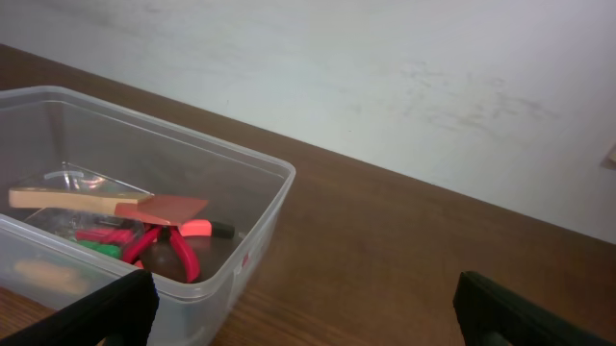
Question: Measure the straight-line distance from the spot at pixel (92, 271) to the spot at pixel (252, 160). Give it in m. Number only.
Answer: 0.176

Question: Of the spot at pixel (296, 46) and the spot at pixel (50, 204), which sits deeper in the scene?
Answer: spot at pixel (296, 46)

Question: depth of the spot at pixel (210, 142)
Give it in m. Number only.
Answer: 0.341

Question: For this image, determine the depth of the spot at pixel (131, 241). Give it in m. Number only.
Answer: 0.272

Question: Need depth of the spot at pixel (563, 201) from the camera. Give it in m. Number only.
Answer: 0.565

